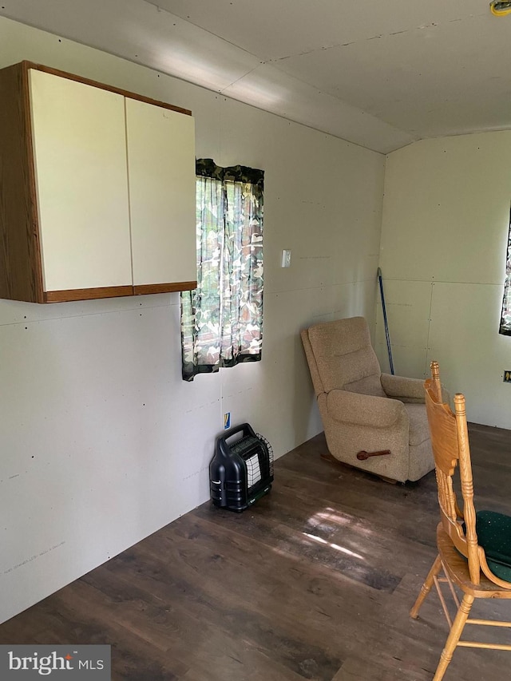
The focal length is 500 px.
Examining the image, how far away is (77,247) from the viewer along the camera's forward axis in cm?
175

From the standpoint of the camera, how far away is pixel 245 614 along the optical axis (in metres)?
2.05

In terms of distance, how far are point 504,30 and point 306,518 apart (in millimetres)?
2492

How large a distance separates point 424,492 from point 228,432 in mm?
1267

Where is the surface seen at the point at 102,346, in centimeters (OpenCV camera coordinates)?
(-68, 2, 224)

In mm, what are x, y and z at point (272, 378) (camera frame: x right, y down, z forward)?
(116, 259, 3408)

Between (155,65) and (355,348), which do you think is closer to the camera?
(155,65)

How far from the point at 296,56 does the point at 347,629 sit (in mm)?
2540

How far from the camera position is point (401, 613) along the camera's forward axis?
81.0 inches

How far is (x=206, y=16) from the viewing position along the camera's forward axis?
1.97m

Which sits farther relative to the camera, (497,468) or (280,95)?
(497,468)

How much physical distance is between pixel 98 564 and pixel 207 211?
1772 millimetres

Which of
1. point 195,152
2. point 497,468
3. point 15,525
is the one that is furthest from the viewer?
point 497,468

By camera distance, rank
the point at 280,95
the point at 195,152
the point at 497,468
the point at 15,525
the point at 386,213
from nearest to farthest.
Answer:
the point at 15,525, the point at 195,152, the point at 280,95, the point at 497,468, the point at 386,213

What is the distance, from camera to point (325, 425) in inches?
135

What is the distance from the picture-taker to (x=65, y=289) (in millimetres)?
1733

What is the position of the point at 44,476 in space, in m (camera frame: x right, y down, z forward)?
(-0.87, 0.56, 2.07)

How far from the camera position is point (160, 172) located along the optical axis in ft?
6.69

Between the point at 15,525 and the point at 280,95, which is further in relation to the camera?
the point at 280,95

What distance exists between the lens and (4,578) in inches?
77.7

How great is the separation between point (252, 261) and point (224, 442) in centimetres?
105

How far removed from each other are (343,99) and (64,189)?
2.13 metres

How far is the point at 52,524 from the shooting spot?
2.12 m
